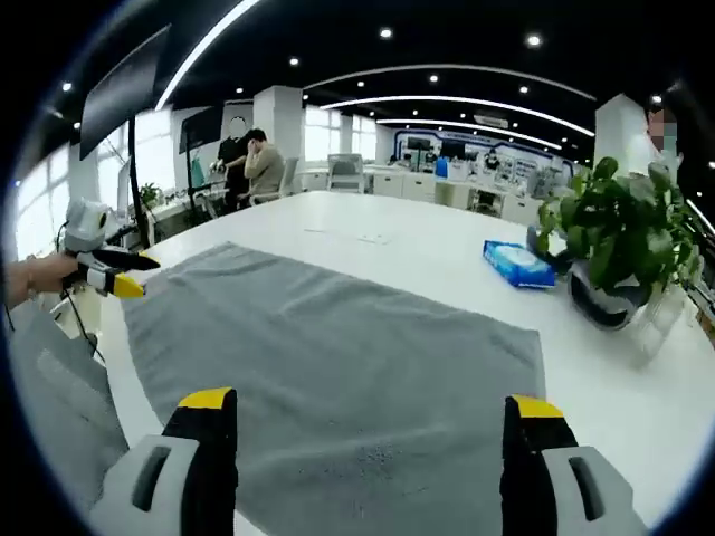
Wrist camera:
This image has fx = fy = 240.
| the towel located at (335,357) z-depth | 23.9 cm. |
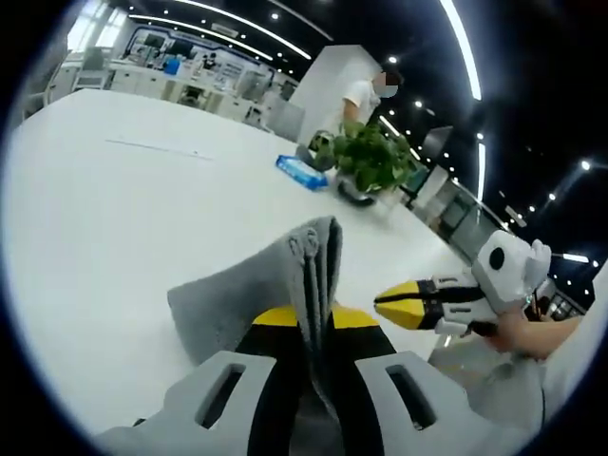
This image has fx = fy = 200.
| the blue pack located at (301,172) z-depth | 61.0 cm. |
